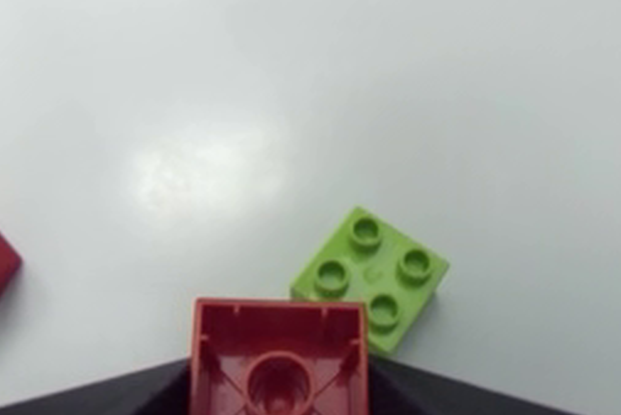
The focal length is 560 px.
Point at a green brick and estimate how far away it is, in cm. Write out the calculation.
Location: (374, 266)
Edge pixels: (323, 246), (418, 311)
Size in the image = √((418 - 323)² + (311 - 246)²) = 115 px
Physical size ≈ 3.1 cm
Distance from the camera = focal length · physical size / size in the image = 560 · 3.1 / 115 = 15.1 cm
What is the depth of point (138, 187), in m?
0.183
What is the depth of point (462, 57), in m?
0.212
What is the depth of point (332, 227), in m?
0.173
